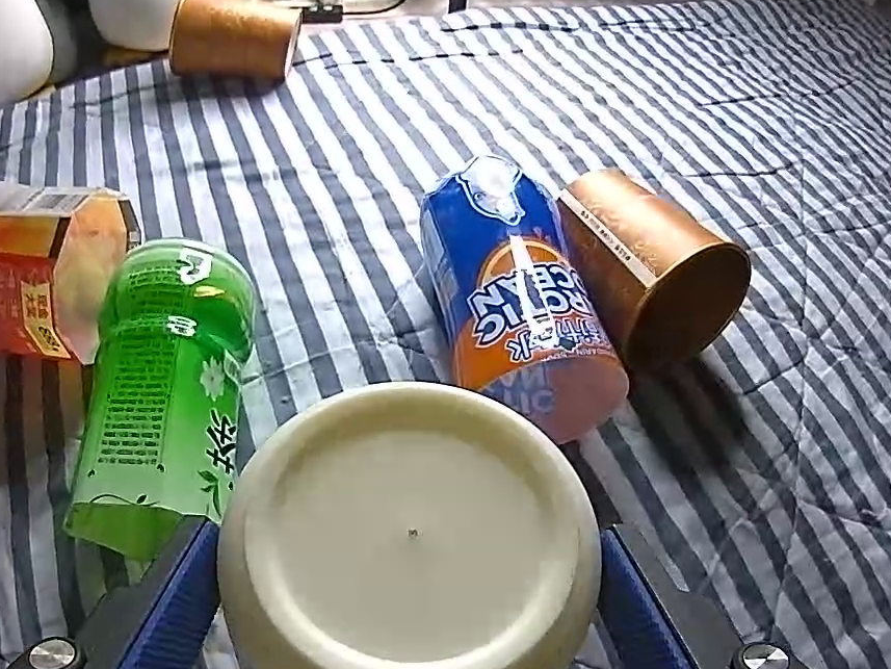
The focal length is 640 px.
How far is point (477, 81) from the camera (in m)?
0.452
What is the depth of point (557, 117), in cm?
42.3
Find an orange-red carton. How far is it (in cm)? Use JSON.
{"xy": [11, 286], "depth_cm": 23.0}
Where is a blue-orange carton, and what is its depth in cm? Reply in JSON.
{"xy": [516, 291], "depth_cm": 24.0}
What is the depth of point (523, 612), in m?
0.100
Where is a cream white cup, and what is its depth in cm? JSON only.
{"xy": [412, 576], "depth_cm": 10.3}
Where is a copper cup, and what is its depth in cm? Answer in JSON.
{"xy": [656, 280], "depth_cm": 24.8}
